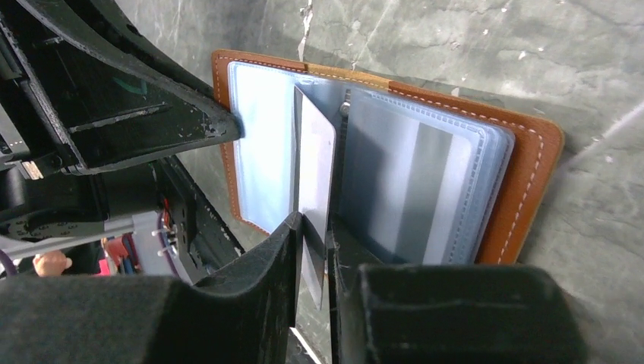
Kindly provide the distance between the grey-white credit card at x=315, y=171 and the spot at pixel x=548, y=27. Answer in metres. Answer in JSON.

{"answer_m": 0.088}

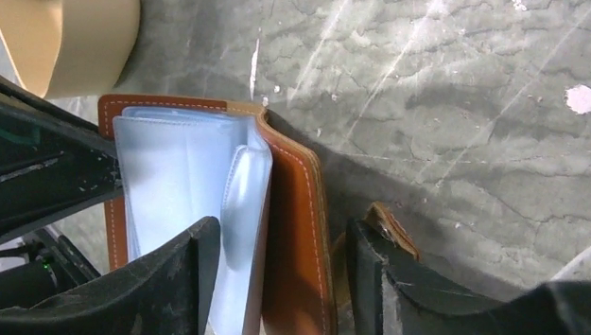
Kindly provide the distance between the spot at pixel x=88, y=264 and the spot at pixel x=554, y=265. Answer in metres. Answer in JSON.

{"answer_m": 0.367}

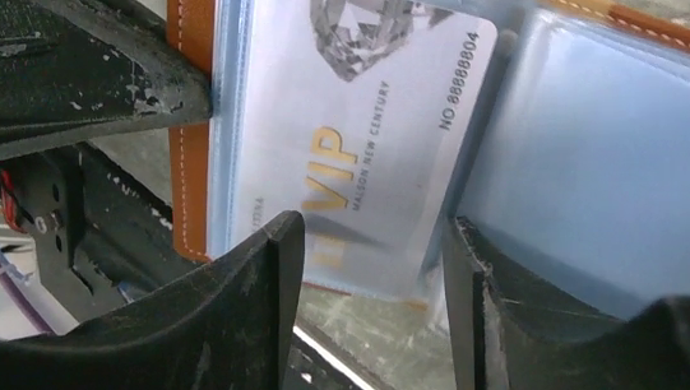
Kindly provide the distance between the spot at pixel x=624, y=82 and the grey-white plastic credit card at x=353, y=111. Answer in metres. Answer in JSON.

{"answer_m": 0.060}

